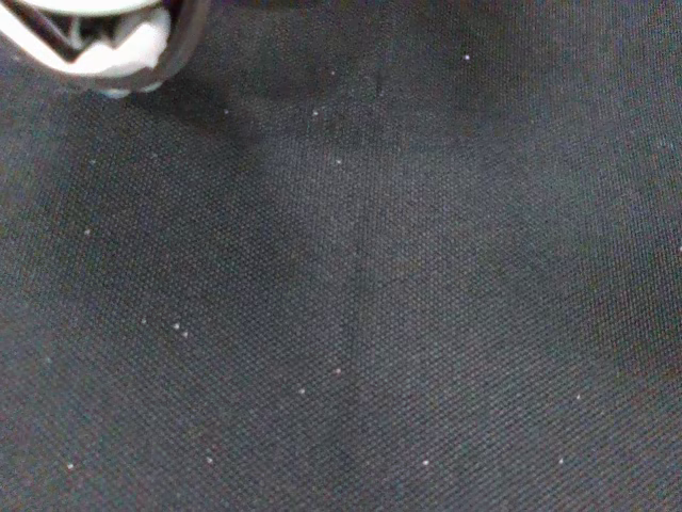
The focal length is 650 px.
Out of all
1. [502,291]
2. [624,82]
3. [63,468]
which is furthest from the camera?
[624,82]

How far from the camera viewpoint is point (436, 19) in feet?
0.444

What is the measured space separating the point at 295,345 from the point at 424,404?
2.2cm

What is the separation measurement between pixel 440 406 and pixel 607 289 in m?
0.037

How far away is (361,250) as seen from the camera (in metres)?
0.109

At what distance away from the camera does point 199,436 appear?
0.093m

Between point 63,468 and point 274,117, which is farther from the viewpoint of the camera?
point 274,117

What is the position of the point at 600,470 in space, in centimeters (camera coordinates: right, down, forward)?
(3.8, 3.2, 9.8)

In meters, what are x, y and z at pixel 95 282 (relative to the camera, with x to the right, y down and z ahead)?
(-0.038, 0.004, 0.101)

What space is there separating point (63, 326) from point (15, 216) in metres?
0.021

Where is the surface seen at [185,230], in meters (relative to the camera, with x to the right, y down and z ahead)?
(-0.026, -0.004, 0.107)

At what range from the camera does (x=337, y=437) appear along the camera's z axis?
95 millimetres

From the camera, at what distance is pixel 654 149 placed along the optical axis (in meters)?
0.127

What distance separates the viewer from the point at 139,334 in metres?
0.098

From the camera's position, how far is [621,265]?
11.4 cm

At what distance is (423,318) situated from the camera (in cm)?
10.5

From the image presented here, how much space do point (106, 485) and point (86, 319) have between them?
0.024 meters

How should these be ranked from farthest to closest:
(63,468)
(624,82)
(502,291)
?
(624,82)
(502,291)
(63,468)

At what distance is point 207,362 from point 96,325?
17 mm

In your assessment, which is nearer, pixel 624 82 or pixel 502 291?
pixel 502 291

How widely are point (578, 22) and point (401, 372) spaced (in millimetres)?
89

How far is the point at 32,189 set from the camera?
0.351ft
